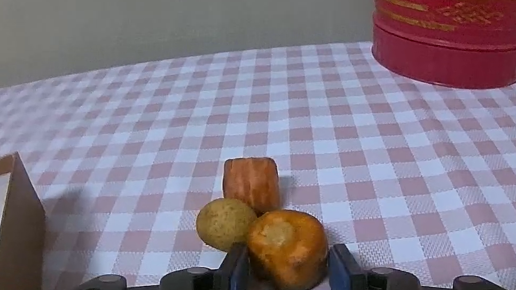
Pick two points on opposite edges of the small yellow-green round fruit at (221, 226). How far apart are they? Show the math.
True size ≈ 2.3 cm
Edges: (212, 246), (235, 199)
Apparent size = √((235 - 212)² + (246 - 199)²) = 52 px
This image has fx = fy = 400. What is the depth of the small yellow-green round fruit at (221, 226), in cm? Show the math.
Distance = focal length · true size / apparent size = 400 · 2.3 / 52 = 17.7 cm
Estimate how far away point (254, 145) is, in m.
0.257
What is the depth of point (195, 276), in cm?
10.1
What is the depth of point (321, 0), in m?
0.407
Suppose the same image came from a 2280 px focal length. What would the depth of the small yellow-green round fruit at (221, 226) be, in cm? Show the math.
Distance = focal length · true size / apparent size = 2280 · 2.3 / 52 = 100.8 cm
